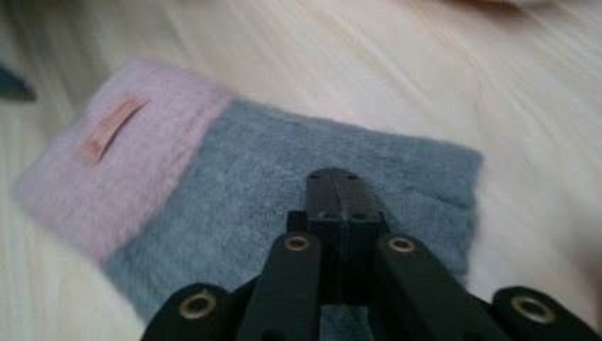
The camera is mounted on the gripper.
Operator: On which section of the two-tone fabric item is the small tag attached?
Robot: On the pink section
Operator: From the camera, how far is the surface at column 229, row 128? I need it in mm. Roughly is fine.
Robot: 118 mm
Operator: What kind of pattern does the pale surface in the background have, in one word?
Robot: Woodgrain
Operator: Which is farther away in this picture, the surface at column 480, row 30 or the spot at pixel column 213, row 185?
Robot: the surface at column 480, row 30
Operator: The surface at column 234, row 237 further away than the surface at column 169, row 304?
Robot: yes
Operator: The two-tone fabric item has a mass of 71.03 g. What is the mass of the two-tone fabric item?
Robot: 71.03 g
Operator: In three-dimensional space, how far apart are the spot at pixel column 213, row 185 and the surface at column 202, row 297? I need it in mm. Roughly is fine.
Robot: 49 mm
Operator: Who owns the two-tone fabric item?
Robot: The photo can't show who owns it.
